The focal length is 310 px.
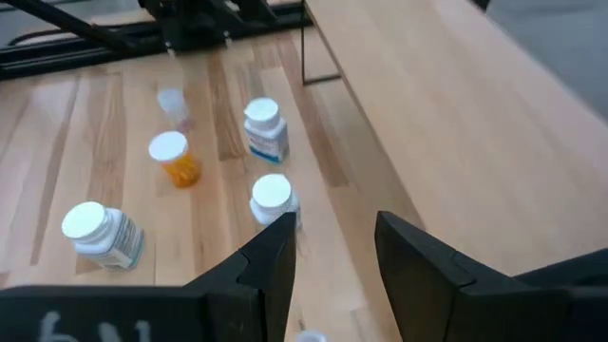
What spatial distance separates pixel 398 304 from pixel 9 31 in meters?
0.865

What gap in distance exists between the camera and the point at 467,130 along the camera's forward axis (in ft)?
0.867

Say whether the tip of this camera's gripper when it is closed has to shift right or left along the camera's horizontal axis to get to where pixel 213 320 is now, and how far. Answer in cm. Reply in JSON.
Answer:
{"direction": "left", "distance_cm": 2.2}

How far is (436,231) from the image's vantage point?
0.214m

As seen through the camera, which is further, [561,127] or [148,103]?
[148,103]

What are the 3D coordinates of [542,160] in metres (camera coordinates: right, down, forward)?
(0.189, -0.011, 0.245)

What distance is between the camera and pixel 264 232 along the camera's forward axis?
0.288 ft

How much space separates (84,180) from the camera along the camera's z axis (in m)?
0.421

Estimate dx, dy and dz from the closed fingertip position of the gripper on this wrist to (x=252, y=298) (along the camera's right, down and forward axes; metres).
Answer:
(-0.020, 0.004, -0.054)

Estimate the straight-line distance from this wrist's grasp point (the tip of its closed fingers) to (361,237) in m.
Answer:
0.271

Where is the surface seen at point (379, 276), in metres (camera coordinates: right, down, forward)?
(0.080, 0.114, 0.341)

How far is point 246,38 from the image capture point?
1.984 ft

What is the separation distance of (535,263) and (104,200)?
1.525ft

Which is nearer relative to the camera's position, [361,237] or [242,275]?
[242,275]

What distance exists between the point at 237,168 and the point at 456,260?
15.06 inches

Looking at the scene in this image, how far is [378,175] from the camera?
1.370 feet

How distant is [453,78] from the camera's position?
0.993ft

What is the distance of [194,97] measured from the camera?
512 mm

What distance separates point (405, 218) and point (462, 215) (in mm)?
163

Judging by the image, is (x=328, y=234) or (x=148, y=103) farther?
(x=148, y=103)

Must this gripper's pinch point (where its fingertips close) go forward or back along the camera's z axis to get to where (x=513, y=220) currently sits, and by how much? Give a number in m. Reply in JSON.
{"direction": "forward", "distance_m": 0.107}

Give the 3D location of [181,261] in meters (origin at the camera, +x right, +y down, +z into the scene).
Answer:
(-0.145, 0.102, 0.354)

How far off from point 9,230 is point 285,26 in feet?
1.782

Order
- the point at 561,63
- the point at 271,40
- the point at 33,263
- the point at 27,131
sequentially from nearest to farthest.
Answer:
the point at 33,263 → the point at 27,131 → the point at 271,40 → the point at 561,63

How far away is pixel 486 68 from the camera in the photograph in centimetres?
31.0

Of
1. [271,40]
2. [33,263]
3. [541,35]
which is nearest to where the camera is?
[33,263]

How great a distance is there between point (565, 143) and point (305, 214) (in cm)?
26.6
